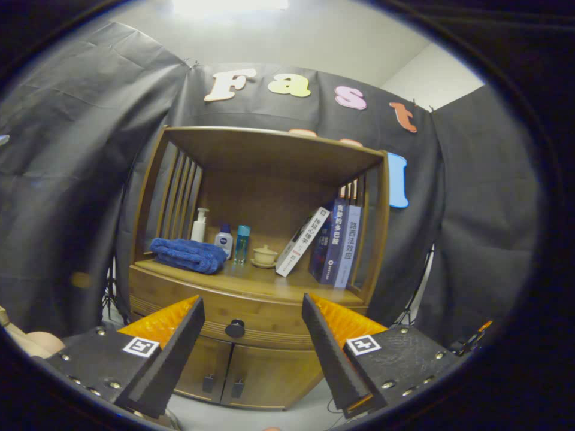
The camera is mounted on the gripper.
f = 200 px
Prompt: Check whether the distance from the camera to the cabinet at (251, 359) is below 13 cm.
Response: nope

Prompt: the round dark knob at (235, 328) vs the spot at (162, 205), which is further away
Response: the spot at (162, 205)

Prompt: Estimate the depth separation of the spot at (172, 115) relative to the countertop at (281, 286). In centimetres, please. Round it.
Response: approx. 33 cm

